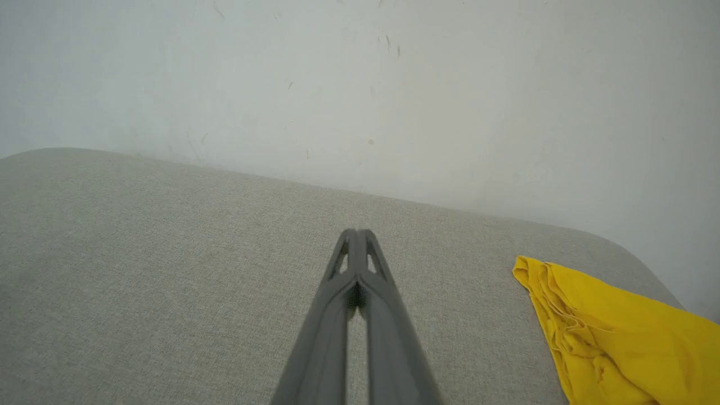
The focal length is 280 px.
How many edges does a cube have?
12 edges
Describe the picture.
A gray gripper points over a gray fabric-like surface against a pale, scuffed wall, with a crumpled yellow piece of fabric at the lower right.
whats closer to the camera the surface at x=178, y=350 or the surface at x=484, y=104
The surface at x=178, y=350.
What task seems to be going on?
Probably picking up or folding fabric
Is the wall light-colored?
Yes, the wall is a pale, whitish color.
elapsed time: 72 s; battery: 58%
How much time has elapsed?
72 seconds
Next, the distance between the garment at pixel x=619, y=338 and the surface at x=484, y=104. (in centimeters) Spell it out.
Thirty-five centimetres.
